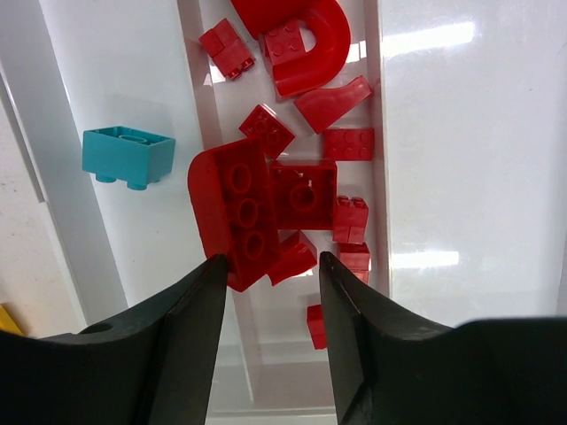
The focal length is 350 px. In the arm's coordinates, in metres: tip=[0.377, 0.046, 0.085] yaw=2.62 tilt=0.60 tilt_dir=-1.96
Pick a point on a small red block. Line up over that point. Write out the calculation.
Small red block: at (298, 250)
Going straight down, the gripper lands at: (272, 260)
Gap right in the image ≈ 0.008 m
Gap up in the image ≈ -0.010 m, ignoring height (the point only appears above the landing spot because of the viewpoint)
Image right, in the arm's axes = (cos(yaw), sin(yaw)) = (cos(2.62), sin(2.62)) = (-0.867, 0.498)
Image up, in the arm's axes = (-sin(yaw), cos(yaw)) = (-0.498, -0.867)
Move = gap right × image right + gap up × image up = 0.008 × (-0.867, 0.498) + (-0.010) × (-0.498, -0.867) = (-0.002, 0.013) m
New position = tip + move = (0.377, 0.046) + (-0.002, 0.013) = (0.375, 0.059) m
Length of the move = √((-0.002)² + 0.013²) = 0.013 m
Lined up before moving (within 0.02 m)? 0.013 < 0.02, so yes
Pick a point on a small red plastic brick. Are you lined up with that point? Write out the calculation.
Small red plastic brick: at (260, 124)
Going straight down, the gripper lands at: (272, 260)
Gap right in the image ≈ -0.010 m
Gap up in the image ≈ 0.055 m
Image right, in the arm's axes = (cos(yaw), sin(yaw)) = (cos(2.62), sin(2.62)) = (-0.867, 0.498)
Image up, in the arm's axes = (-sin(yaw), cos(yaw)) = (-0.498, -0.867)
Move = gap right × image right + gap up × image up = -0.010 × (-0.867, 0.498) + 0.055 × (-0.498, -0.867) = (-0.019, -0.053) m
New position = tip + move = (0.377, 0.046) + (-0.019, -0.053) = (0.358, -0.007) m
Length of the move = √((-0.019)² + (-0.053)²) = 0.056 m
Lined up (within 0.02 m)? 0.056 ≥ 0.02, so no
